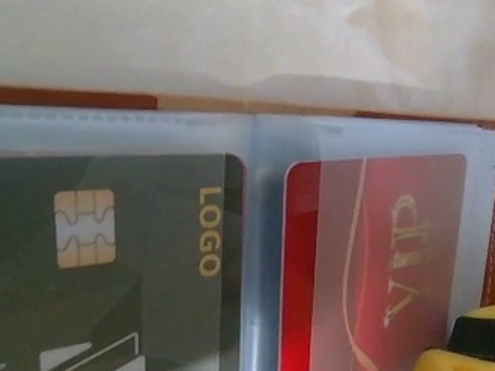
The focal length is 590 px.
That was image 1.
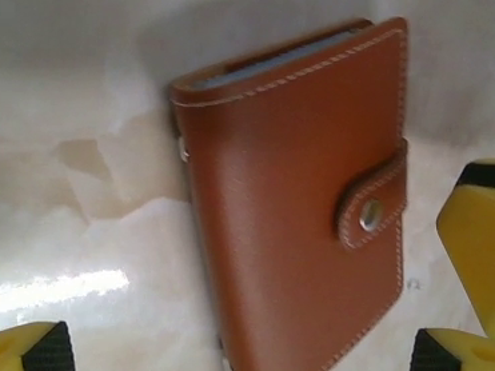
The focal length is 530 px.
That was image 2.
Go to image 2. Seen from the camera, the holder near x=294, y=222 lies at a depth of 5.5 inches.
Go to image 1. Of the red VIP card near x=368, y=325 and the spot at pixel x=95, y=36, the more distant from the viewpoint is the red VIP card near x=368, y=325.
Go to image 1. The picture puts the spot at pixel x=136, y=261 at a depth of 3.7 inches.
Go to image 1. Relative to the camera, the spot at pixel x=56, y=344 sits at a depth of 3.4 inches.
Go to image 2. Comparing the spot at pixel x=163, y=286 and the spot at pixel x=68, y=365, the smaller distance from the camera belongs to the spot at pixel x=68, y=365.
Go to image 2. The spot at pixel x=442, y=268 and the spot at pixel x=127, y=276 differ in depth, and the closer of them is the spot at pixel x=127, y=276.
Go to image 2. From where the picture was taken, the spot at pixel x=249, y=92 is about 4.6 inches away.
